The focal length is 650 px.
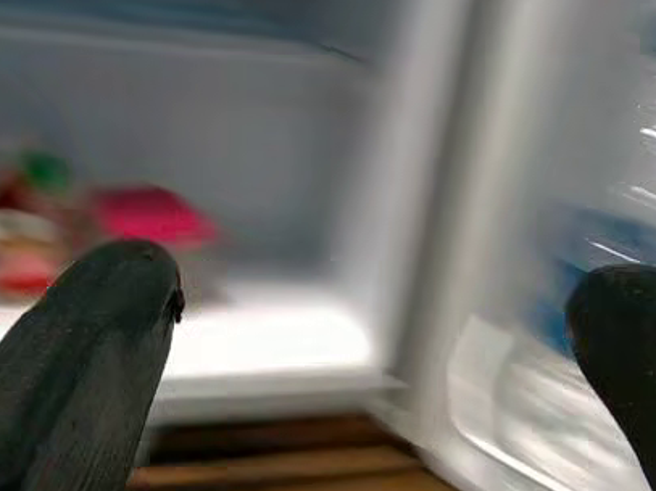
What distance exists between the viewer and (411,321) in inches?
16.87

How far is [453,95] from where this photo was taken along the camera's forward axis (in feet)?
1.245

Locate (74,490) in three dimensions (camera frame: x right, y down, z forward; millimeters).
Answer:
(-25, 24, 65)

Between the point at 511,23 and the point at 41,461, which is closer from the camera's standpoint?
the point at 41,461

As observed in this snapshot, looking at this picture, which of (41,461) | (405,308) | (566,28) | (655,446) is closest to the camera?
(41,461)

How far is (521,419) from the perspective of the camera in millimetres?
257

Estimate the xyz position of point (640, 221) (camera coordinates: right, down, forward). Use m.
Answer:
(0.114, -0.009, 0.236)

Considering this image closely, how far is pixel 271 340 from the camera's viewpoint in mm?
461

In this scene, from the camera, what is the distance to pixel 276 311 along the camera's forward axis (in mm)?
493

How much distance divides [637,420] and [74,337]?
0.230 ft

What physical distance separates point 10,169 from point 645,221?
1.230ft

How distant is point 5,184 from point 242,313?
183 millimetres

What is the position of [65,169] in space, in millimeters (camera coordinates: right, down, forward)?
(-198, -57, 491)

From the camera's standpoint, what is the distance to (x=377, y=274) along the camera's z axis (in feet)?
1.501

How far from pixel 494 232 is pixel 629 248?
0.253 feet

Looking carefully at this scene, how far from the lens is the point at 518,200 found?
30.0cm

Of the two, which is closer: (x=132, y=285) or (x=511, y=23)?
(x=132, y=285)

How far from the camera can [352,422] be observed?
0.455 metres

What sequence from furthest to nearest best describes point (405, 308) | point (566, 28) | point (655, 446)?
1. point (405, 308)
2. point (566, 28)
3. point (655, 446)

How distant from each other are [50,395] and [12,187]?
1.338 feet

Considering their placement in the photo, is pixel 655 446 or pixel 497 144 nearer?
pixel 655 446

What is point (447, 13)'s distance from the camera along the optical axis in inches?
14.49

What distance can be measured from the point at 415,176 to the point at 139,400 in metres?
0.339
